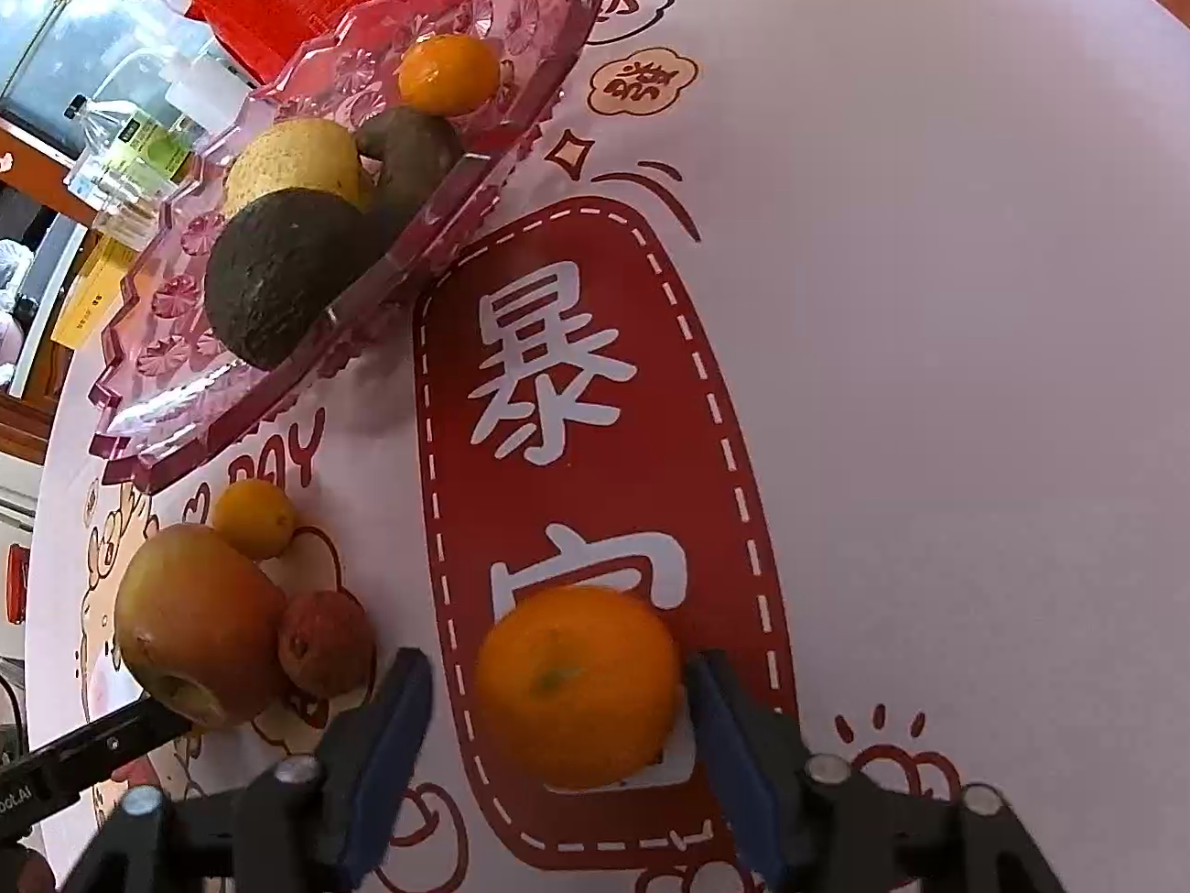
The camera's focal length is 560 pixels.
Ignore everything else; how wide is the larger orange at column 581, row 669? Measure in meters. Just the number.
0.043
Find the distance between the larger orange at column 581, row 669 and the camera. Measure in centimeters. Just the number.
10.3
